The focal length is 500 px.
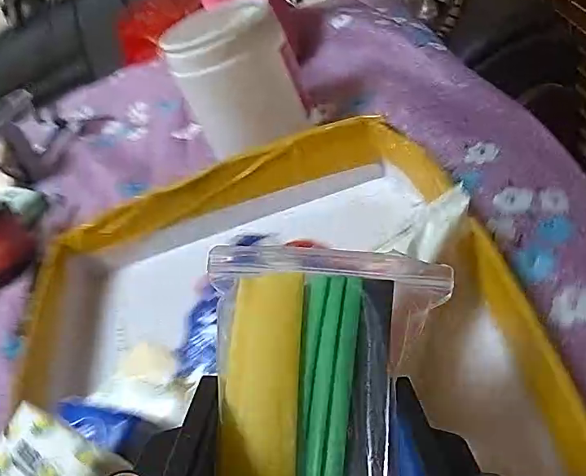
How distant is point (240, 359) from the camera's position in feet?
0.374

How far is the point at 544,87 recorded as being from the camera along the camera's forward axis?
98.4cm

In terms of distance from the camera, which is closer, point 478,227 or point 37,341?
point 478,227

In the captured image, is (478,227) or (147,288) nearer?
(478,227)

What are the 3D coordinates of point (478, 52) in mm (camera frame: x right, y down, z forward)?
(385, -391, 948)

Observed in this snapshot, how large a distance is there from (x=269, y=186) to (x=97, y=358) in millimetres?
148

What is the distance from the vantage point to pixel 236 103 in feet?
1.091

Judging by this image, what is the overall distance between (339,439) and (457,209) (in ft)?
0.421

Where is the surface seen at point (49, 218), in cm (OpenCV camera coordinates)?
(-22.0, -2.0, 41.4)

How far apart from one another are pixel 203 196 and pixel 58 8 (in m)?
1.424

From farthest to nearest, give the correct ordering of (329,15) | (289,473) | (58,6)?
(58,6)
(329,15)
(289,473)

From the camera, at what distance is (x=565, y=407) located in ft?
0.465

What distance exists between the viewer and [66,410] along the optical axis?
20.4 cm

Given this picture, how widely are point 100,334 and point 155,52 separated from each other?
992mm

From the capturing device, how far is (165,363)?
0.754 feet

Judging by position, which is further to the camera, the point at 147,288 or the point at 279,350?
the point at 147,288

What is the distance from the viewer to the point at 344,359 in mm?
112

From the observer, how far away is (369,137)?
0.295 m

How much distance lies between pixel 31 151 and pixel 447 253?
0.435 meters

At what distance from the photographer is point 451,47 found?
989 millimetres

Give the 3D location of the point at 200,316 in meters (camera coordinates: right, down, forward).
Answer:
(-0.039, 0.033, 0.208)

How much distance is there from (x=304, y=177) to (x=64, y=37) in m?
1.374

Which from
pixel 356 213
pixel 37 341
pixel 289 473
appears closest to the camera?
pixel 289 473
